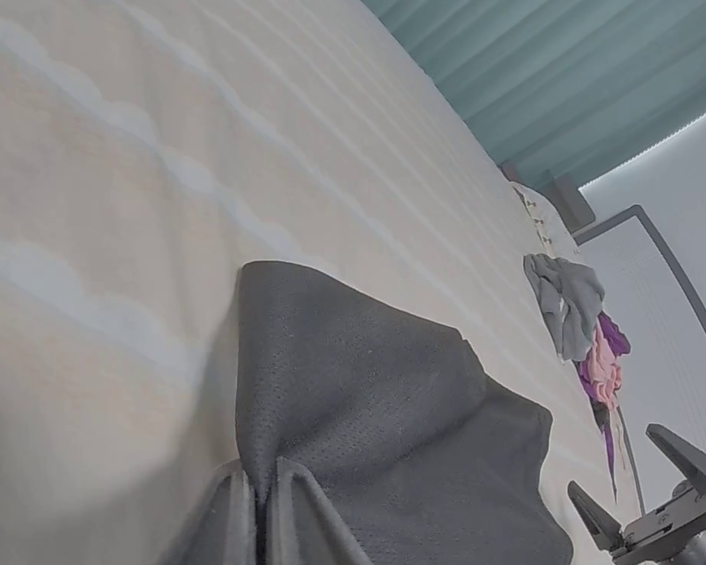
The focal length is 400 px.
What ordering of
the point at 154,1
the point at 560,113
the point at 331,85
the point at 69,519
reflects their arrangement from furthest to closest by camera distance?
1. the point at 560,113
2. the point at 331,85
3. the point at 154,1
4. the point at 69,519

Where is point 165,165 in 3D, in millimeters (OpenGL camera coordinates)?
(-73, 47, -141)

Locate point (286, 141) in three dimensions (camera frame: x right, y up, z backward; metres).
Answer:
(-0.038, 0.085, -0.230)

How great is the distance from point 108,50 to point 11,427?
15.9cm

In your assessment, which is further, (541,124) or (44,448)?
(541,124)

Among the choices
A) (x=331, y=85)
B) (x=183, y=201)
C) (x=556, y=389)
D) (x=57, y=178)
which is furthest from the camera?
(x=556, y=389)

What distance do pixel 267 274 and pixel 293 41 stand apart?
0.29 m

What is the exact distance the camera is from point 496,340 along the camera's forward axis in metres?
0.40

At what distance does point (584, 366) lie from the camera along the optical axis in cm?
87.0

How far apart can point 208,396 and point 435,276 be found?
0.819 ft

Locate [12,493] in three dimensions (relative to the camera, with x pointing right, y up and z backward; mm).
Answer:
(-71, -48, -60)

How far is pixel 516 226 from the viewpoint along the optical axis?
96.9 cm

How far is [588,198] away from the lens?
1872 mm

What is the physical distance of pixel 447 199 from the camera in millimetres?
495

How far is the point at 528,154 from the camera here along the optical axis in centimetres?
187.2

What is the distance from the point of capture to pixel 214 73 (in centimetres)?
19.9

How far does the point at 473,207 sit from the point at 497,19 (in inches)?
48.78

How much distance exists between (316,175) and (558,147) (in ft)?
6.49

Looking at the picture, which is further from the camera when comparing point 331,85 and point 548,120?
point 548,120

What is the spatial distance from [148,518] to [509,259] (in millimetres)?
671

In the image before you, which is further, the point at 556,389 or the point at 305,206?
the point at 556,389

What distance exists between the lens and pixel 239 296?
0.470ft

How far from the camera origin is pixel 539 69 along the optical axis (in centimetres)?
152.8
